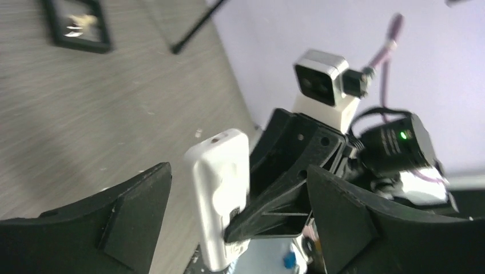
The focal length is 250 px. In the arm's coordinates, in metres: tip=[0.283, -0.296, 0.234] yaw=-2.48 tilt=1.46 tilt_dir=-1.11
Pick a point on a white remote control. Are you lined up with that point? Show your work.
White remote control: at (218, 157)
Spot straight below the gripper: (209, 173)
Offset right in the picture ≈ 0.000 m
Offset up in the picture ≈ 0.009 m
Picture right, in the arm's axes = (cos(yaw), sin(yaw)) = (cos(-2.48), sin(-2.48)) = (-0.789, -0.614)
Picture up, in the arm's axes = (-sin(yaw), cos(yaw)) = (0.614, -0.789)
Move = offset right × picture right + offset up × picture up = 0.000 × (-0.789, -0.614) + 0.009 × (0.614, -0.789) = (0.006, -0.007) m
New position = tip + move = (0.283, -0.296) + (0.006, -0.007) = (0.289, -0.303) m
Distance to move = √(0.006² + (-0.007)²) = 0.009 m
Lined up (within 0.02 m)? 0.009 < 0.02, so yes
